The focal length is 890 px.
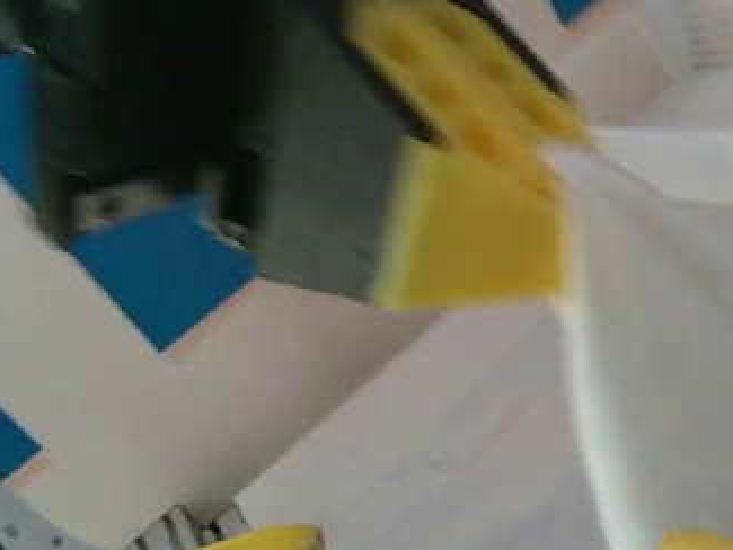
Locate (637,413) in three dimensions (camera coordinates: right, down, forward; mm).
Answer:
(48, 25, 153)

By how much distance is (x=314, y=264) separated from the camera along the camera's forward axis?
0.170 metres

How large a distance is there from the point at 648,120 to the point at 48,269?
59.2cm

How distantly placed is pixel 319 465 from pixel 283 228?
2.025ft

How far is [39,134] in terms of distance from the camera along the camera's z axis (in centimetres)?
17.0

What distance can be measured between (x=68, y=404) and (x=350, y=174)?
69.5 cm

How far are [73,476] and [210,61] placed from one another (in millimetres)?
710

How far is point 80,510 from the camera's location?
81.9 centimetres

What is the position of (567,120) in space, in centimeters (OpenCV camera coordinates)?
(4.0, -3.1, 17.3)

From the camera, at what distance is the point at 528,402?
0.660 metres

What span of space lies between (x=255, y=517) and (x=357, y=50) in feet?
2.161

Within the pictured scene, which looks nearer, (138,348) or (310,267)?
(310,267)

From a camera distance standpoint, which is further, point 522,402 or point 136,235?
point 136,235

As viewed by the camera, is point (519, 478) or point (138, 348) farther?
point (138, 348)

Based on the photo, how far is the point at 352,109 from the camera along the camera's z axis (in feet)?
0.500

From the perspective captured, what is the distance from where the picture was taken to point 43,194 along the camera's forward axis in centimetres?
17.6

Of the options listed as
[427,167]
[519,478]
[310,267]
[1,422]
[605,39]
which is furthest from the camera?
[605,39]

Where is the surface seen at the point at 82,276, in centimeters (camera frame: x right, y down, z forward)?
(-23.4, 0.0, 77.3)

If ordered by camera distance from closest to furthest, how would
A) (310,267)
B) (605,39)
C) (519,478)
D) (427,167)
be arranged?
(427,167)
(310,267)
(519,478)
(605,39)

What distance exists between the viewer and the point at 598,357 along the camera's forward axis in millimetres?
154

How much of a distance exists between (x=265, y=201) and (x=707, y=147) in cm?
53.1

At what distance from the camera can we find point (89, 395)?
0.798 metres

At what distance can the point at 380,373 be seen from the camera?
2.743 ft
